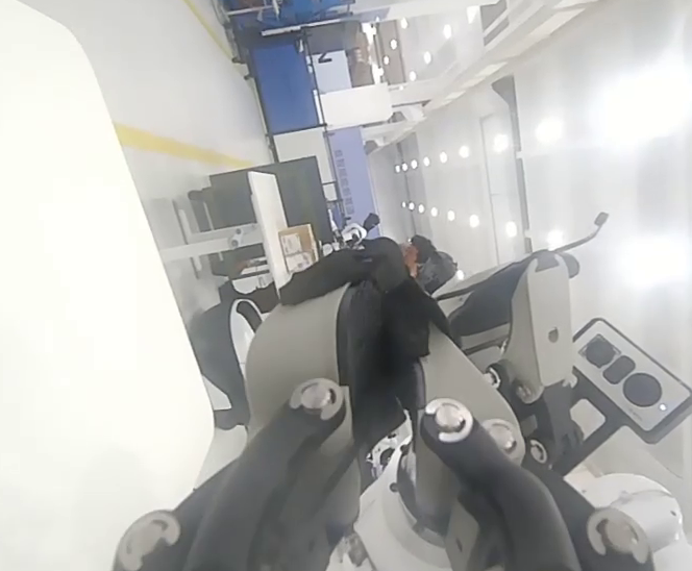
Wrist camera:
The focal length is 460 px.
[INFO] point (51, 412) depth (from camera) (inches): 16.5
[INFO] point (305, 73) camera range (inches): 255.3
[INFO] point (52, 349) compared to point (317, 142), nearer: point (52, 349)
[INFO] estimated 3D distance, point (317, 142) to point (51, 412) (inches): 263.0
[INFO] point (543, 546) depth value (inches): 2.8
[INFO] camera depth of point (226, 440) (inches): 111.1
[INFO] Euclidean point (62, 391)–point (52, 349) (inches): 1.5
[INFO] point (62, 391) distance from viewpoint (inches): 17.4
